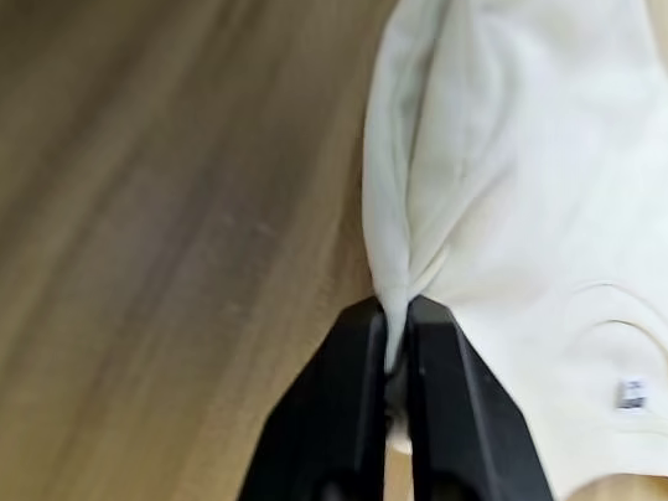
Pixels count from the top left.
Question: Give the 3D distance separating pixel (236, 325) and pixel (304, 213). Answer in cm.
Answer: approx. 3.6 centimeters

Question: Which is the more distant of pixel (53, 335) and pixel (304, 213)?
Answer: pixel (304, 213)

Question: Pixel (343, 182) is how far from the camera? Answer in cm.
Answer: approx. 11.0 centimeters

